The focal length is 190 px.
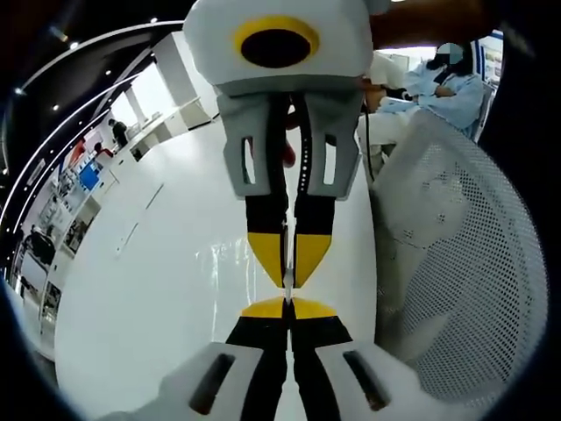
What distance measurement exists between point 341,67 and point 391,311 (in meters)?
0.243

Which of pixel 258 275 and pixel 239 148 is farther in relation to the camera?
pixel 258 275

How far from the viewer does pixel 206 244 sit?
0.992 feet

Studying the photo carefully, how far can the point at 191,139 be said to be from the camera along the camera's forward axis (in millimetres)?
780

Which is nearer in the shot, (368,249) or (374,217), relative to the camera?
(368,249)

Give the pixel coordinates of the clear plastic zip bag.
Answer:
[287, 263]

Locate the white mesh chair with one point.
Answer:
(465,263)

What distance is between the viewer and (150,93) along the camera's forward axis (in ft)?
9.491

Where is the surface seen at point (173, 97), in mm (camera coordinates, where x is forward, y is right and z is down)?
(2943, -2465, -2508)

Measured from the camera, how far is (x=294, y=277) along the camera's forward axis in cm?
14.3

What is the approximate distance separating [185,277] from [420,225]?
1.166 feet

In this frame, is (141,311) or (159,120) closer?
(141,311)

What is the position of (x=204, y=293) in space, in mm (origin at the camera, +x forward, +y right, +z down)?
(238, -121, 121)

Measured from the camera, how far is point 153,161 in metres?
0.762

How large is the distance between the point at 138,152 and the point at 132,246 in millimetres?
3038

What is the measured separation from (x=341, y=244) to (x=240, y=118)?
20.4 cm

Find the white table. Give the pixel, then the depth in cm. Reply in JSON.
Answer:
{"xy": [159, 289], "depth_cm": 25.5}

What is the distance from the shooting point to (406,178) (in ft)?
0.725

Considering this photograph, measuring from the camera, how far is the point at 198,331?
19.8 centimetres

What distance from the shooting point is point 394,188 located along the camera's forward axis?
0.246 metres
